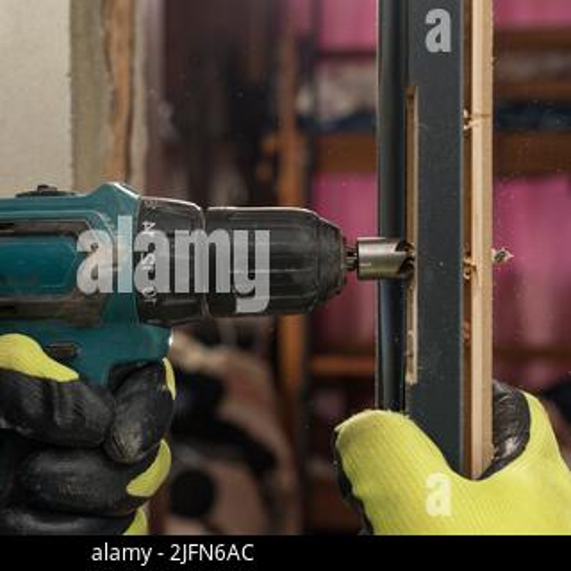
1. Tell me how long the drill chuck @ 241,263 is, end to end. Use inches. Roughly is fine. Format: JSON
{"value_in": 3}
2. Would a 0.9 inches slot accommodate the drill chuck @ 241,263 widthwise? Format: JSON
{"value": false}
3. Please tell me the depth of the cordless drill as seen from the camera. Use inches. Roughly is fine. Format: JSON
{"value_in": 19}
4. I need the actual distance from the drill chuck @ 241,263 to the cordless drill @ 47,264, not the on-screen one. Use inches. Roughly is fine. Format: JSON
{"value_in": 3}
